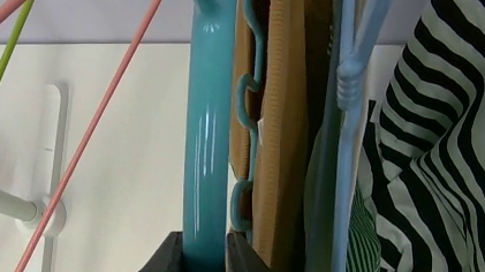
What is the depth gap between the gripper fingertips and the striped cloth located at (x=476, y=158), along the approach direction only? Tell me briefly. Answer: 115 mm forward.
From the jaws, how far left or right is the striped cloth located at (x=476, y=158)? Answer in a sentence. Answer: It comes to 173 mm right.
